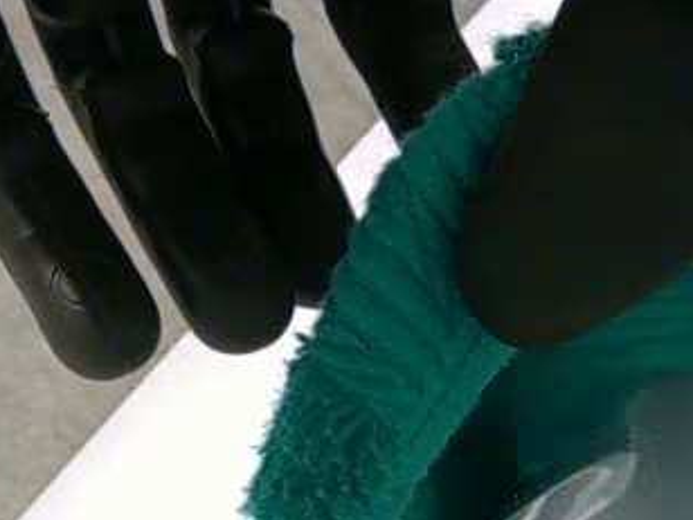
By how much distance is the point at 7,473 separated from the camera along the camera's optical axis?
61.8 cm

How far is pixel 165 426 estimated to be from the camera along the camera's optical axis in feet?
1.67

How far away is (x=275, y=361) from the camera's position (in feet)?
1.47

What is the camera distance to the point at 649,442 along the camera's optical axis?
0.688 ft

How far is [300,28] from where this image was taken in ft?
2.16

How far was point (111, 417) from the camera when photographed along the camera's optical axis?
2.071 ft

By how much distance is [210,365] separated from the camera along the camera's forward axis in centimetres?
53.4

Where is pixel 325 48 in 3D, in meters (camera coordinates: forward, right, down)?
(0.665, -0.016, -0.153)

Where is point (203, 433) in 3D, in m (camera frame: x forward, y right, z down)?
(0.453, -0.074, 0.090)

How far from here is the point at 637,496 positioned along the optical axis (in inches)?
7.89

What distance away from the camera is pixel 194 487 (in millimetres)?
405
